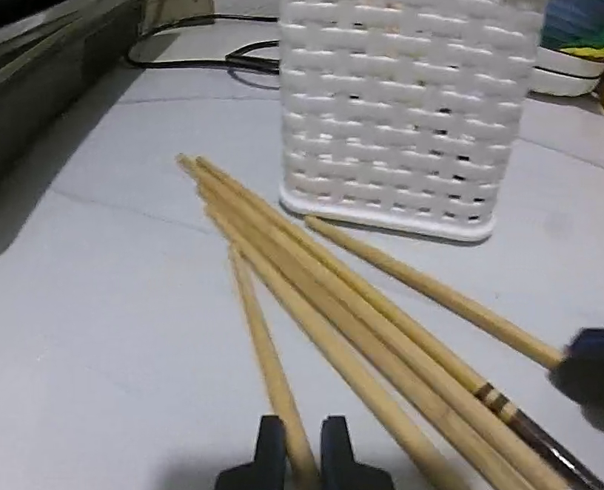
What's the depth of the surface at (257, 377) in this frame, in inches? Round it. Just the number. 6
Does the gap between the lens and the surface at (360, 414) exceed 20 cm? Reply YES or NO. NO.
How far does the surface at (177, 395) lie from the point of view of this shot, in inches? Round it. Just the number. 5
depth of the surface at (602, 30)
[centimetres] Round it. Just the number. 30
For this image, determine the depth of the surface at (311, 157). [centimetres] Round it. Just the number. 19
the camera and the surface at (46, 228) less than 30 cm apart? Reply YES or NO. YES.
